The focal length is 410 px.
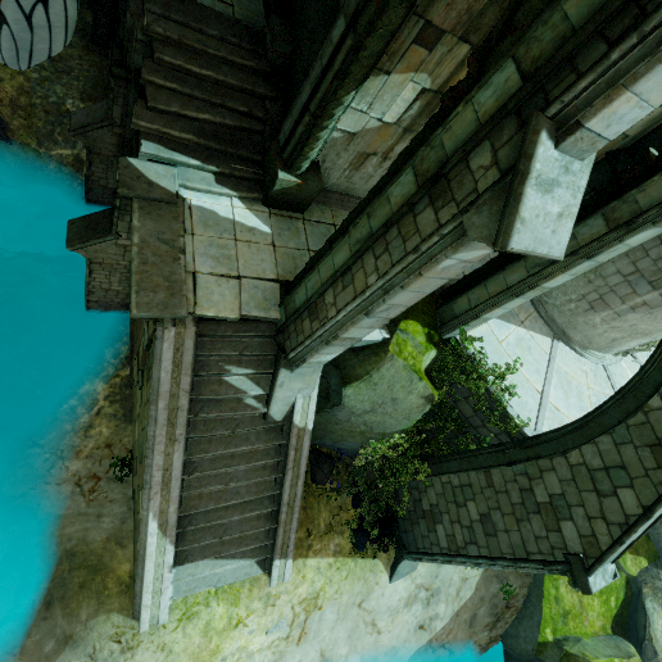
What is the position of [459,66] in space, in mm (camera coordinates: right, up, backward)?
(2288, 4692, -6862)

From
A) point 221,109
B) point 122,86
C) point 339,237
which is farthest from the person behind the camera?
point 122,86

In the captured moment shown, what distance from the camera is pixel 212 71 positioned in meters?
8.13

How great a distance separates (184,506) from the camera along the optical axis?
815 cm

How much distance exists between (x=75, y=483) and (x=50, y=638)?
274cm

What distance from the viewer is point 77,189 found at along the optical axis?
12233 millimetres

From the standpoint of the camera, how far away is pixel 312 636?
1038cm

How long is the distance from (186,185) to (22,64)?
2907 millimetres

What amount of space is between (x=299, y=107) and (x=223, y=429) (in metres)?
6.20

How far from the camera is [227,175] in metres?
8.27

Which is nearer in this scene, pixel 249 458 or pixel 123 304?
pixel 249 458

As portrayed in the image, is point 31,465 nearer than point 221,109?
No

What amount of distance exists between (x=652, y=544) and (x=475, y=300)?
11.9 m

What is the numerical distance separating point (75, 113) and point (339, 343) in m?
8.85

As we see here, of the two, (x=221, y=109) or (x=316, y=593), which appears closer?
(x=221, y=109)

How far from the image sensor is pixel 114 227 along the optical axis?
318 inches

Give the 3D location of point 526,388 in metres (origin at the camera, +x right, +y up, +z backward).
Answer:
(5.18, -1.48, -10.70)

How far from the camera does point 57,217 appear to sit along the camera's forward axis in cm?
1201

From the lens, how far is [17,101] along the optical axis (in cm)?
1181

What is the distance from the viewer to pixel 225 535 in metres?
8.70

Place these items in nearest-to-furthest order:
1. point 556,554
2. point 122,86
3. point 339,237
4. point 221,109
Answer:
1. point 339,237
2. point 556,554
3. point 221,109
4. point 122,86

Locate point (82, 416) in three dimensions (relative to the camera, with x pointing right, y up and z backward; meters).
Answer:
(-5.89, -1.99, -10.26)

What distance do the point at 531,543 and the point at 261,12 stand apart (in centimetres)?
1285
